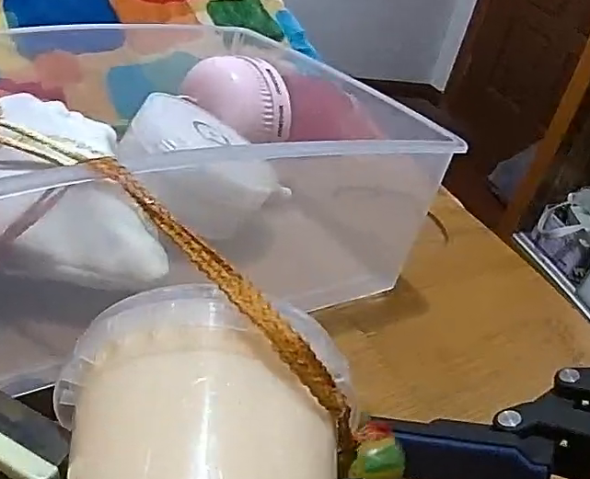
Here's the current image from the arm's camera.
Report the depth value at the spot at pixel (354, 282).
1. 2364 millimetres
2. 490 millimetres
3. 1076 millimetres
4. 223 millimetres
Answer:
4
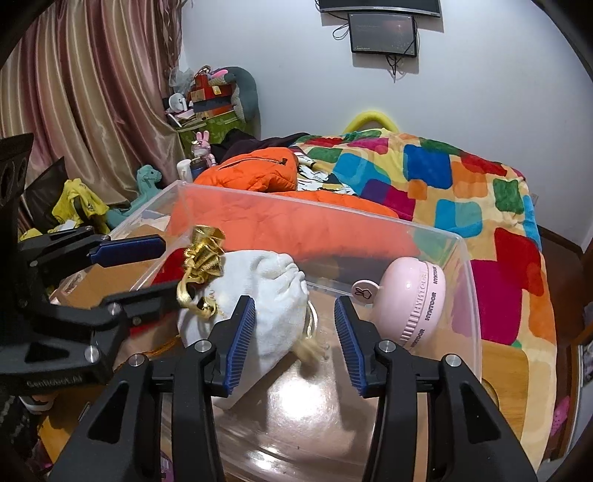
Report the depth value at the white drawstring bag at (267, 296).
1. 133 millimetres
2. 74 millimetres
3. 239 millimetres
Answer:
1
